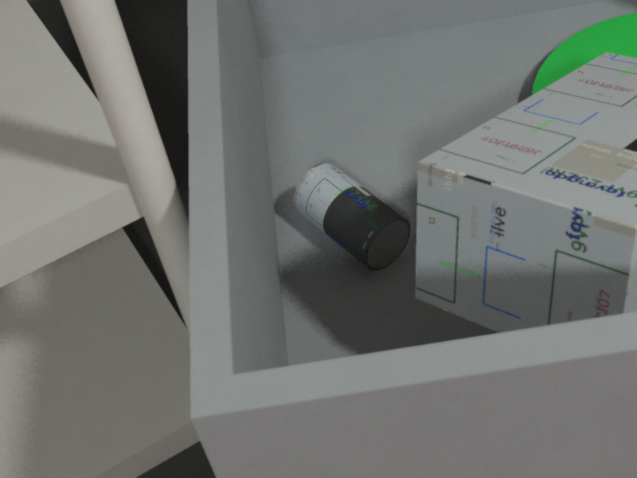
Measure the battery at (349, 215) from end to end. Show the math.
Actual size ≈ 6.8 cm
Edge pixels: (301, 179), (400, 253)
Apparent size = √((400 - 301)² + (253 - 179)²) = 124 px
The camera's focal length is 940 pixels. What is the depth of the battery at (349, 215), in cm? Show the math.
Depth = focal length · actual size / apparent size = 940 · 6.8 / 124 = 51.5 cm
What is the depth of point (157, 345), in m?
0.479
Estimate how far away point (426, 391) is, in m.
0.268
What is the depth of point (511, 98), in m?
0.590
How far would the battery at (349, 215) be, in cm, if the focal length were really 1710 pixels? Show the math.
Depth = focal length · actual size / apparent size = 1710 · 6.8 / 124 = 93.8 cm
